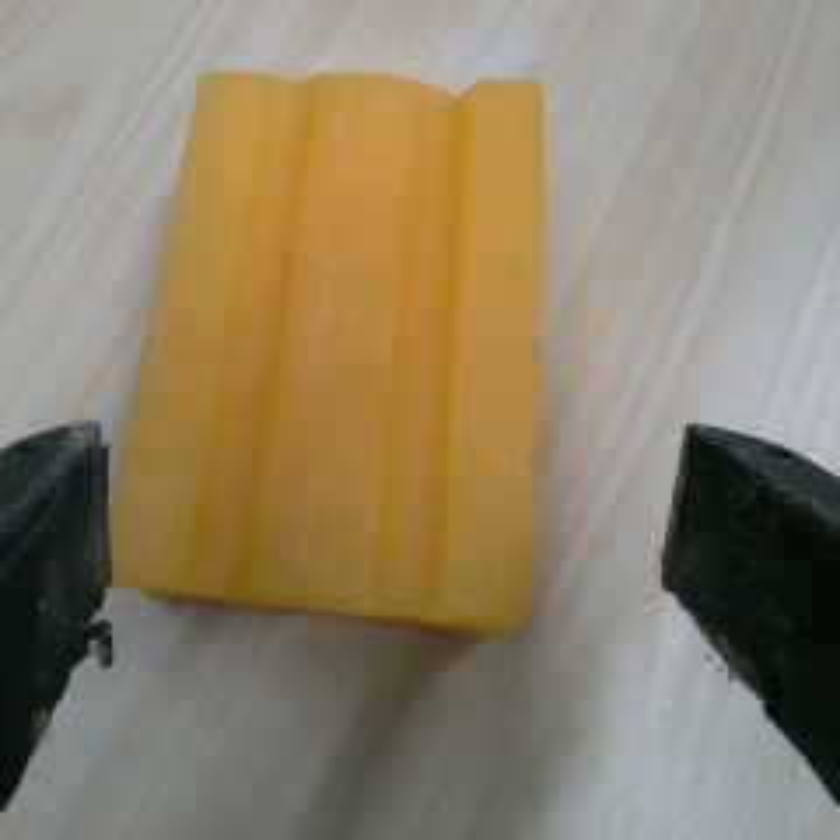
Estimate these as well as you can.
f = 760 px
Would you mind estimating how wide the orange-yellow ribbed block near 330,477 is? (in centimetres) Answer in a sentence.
A gripper closing on the orange-yellow ribbed block near 330,477 needs an opening of about 7 cm.
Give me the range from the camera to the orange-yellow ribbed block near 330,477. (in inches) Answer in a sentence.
From the lens, the orange-yellow ribbed block near 330,477 is about 5 in away.
